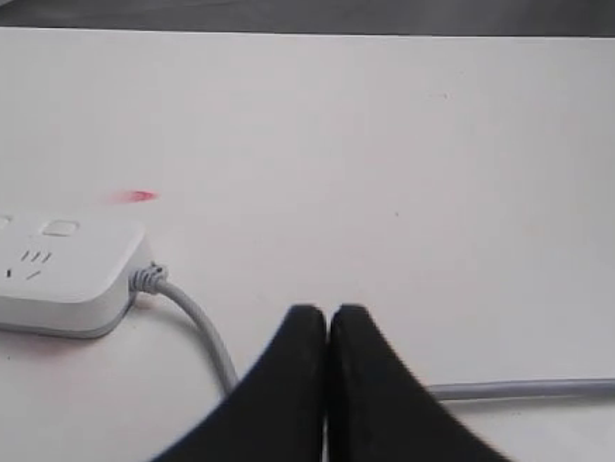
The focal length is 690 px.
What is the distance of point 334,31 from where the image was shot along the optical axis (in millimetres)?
1223

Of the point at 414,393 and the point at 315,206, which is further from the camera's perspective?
the point at 315,206

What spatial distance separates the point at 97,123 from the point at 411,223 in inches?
10.79

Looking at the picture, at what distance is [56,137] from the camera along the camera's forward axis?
539 mm

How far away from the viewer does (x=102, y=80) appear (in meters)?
0.615

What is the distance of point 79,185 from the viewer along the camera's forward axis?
48.4 cm

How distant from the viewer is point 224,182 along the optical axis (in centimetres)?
47.8

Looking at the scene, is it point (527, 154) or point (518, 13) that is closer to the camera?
point (527, 154)

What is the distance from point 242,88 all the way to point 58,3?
807 millimetres

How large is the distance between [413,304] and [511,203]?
11.4 cm

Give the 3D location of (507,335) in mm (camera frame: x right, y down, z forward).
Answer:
(101, 53, 354)

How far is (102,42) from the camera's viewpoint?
682 mm

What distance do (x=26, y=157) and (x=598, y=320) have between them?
403mm

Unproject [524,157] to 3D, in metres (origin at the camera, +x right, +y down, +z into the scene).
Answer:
(0.151, -0.052, 0.481)

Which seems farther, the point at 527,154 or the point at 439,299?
the point at 527,154

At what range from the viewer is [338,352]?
99 mm

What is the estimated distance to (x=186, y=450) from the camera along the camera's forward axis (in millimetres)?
73
